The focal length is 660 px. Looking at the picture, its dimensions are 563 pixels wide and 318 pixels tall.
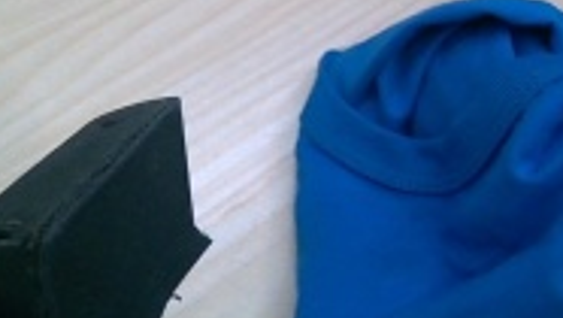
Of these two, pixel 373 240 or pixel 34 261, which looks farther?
pixel 373 240

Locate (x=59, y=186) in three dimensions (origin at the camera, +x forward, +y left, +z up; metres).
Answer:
(0.077, 0.023, -0.003)

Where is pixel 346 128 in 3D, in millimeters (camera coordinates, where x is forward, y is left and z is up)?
(212, -21, 10)

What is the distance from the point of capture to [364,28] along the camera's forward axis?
0.275 metres

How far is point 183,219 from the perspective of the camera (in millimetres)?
99

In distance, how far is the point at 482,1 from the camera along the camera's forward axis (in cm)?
18.5

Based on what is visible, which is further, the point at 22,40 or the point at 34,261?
the point at 22,40

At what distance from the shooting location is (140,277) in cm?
8.7

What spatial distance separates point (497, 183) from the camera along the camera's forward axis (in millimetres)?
160

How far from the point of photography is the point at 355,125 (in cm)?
21.1

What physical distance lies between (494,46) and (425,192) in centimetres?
5.0

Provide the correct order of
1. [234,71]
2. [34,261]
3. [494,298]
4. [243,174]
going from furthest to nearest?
1. [234,71]
2. [243,174]
3. [494,298]
4. [34,261]

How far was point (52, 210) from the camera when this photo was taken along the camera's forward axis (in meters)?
0.072

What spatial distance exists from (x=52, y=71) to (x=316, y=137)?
105mm

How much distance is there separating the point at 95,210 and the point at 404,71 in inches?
5.61

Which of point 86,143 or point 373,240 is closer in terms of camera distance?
point 86,143

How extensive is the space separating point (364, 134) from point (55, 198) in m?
0.144

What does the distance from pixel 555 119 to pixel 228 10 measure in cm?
16.1

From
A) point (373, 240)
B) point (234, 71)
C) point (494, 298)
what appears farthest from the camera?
point (234, 71)

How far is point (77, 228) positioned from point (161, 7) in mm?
217

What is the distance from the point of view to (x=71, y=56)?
26.2 centimetres

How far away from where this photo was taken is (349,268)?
192 millimetres

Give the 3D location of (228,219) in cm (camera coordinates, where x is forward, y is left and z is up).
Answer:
(22.5, 1.6, -1.9)
